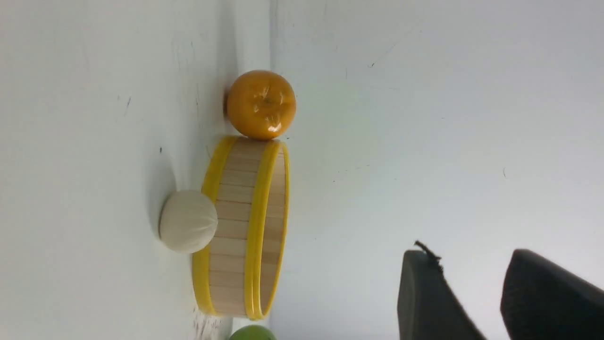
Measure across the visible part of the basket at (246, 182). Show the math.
Real size ≈ 19.4 cm
Opposite edges: (229, 315), (253, 141)
Apparent size = sqrt((253 - 229)^2 + (315 - 141)^2) = 176 px
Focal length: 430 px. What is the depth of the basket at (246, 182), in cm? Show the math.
Distance = focal length * real size / apparent size = 430 * 19.4 / 176 = 47.4 cm
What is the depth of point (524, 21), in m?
0.69
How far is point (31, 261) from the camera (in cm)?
18.8
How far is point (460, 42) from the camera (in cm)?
71.4
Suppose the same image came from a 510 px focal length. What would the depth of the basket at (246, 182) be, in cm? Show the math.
Distance = focal length * real size / apparent size = 510 * 19.4 / 176 = 56.2 cm
